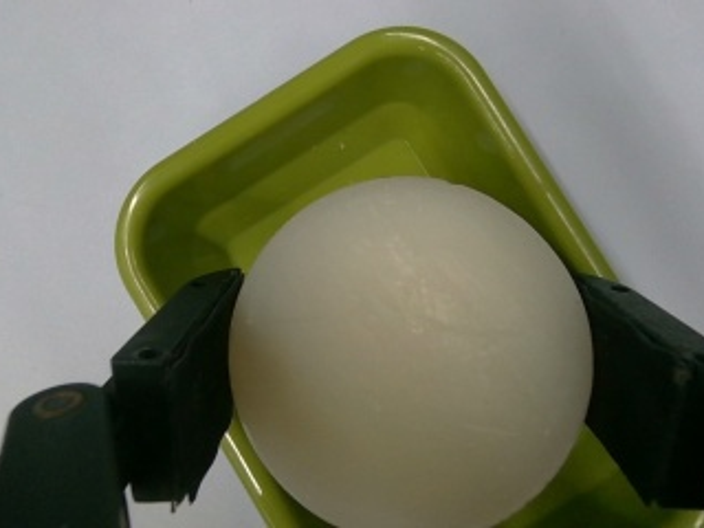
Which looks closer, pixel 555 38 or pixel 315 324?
pixel 315 324

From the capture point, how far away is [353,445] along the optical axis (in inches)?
2.71

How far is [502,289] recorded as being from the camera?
7.0cm

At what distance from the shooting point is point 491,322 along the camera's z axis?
6.8cm

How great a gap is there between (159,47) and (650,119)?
14.6 cm

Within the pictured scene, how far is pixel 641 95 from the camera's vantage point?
0.14 meters

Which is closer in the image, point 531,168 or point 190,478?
point 190,478

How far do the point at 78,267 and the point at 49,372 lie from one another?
33 millimetres

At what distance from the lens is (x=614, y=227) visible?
0.443 feet

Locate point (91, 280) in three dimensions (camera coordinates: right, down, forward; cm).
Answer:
(-7.8, 0.5, 14.3)

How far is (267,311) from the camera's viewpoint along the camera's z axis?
7.5 centimetres

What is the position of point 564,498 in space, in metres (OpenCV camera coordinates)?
(0.054, 0.060, 0.121)

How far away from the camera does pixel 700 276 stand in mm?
133

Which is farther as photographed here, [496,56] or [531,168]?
[496,56]

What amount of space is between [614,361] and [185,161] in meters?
0.09

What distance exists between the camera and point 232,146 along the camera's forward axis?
10.7 cm

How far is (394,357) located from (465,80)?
0.222 ft
